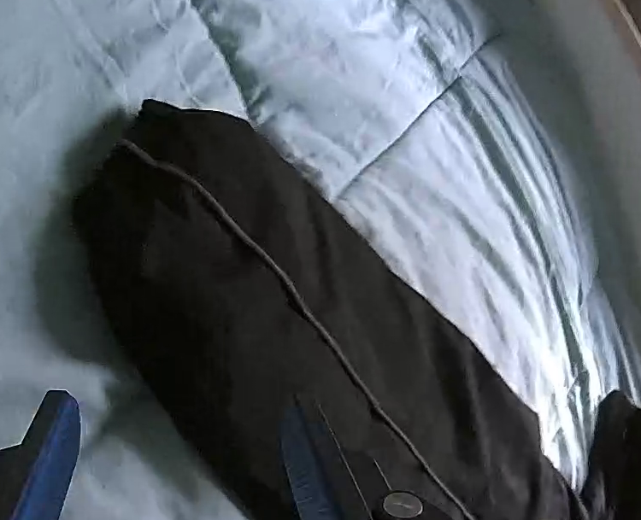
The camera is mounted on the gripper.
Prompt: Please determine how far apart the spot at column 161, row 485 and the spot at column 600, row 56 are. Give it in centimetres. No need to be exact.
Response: That's roughly 84 cm.

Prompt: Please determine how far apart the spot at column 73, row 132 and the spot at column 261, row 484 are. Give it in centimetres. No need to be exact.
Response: That's roughly 16 cm.

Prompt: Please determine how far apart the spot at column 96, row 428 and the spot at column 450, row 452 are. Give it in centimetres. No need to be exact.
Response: That's roughly 21 cm.

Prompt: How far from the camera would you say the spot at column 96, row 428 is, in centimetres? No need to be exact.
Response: Somewhere near 16 cm.

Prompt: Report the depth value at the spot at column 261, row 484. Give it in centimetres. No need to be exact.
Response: About 19 cm.

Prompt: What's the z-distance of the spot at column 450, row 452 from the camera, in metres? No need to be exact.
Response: 0.29 m from the camera.

